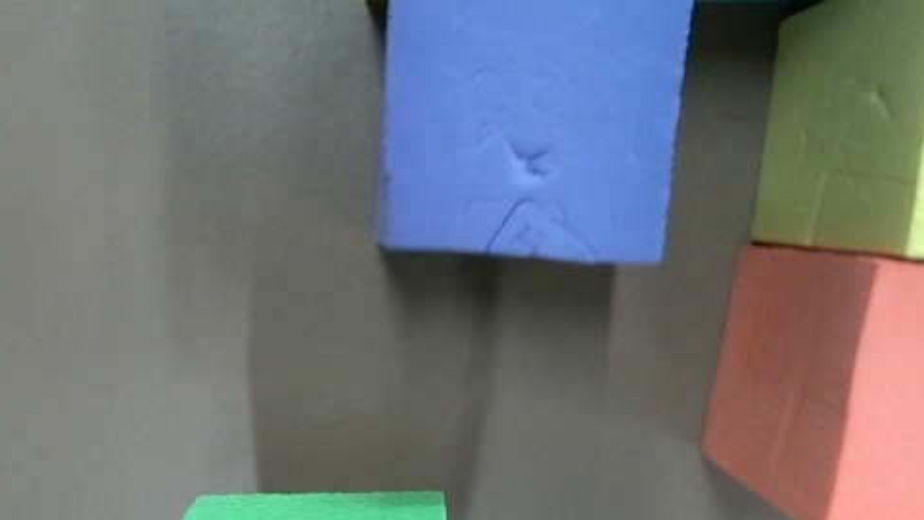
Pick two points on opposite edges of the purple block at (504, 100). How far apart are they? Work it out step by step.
Physical size ≈ 5.9 cm
Edges: (385, 92), (678, 112)
Size in pixels = √((678 − 385)² + (112 − 92)²) = 294 px
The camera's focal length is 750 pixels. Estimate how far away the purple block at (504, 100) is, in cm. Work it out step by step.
Depth = focal length × physical size / size in pixels = 750 × 5.9 / 294 = 15.1 cm
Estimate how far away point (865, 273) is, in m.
0.157
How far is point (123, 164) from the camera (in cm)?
20.9
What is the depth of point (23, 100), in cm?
20.7
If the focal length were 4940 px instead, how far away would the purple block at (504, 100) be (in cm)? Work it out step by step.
Depth = focal length × physical size / size in pixels = 4940 × 5.9 / 294 = 99.1 cm
